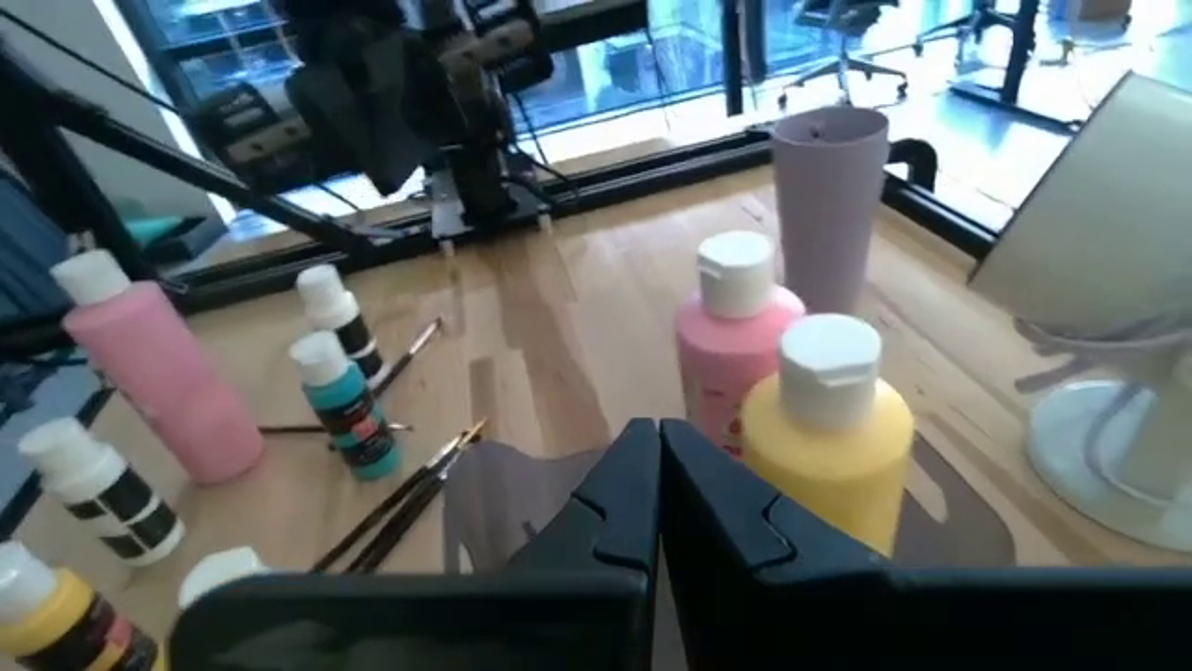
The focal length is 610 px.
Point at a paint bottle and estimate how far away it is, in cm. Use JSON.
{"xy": [94, 481], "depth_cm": 32.8}
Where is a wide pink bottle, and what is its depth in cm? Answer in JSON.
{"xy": [125, 325], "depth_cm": 34.1}
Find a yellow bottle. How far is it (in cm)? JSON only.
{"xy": [826, 416], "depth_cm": 16.3}
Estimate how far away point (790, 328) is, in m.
0.174
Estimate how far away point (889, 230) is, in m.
0.535
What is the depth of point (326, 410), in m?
0.357
